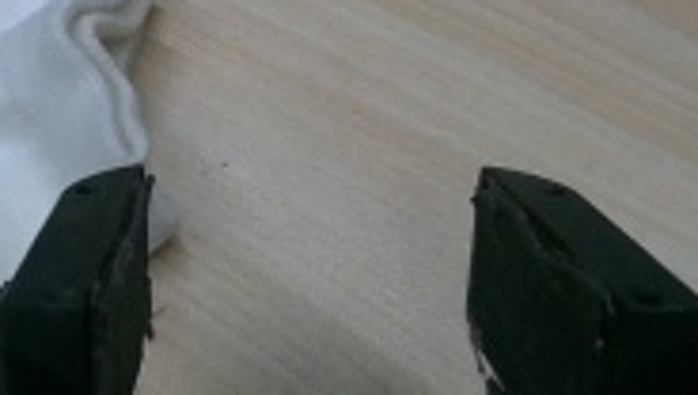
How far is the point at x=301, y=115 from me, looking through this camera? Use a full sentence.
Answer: Looking through the camera, the point at x=301, y=115 is about 15.3 cm away.
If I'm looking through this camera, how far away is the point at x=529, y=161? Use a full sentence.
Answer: The point at x=529, y=161 is at a depth of 15.1 cm.
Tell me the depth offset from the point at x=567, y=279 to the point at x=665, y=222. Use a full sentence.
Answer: Subtracting the depth of the point at x=567, y=279 from that of the point at x=665, y=222 gives 6.9 cm.
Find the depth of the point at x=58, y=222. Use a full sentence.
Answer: The depth of the point at x=58, y=222 is 8.2 cm.
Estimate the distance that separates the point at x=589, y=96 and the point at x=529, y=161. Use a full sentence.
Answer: The point at x=589, y=96 and the point at x=529, y=161 sit about 1.9 cm from each other.
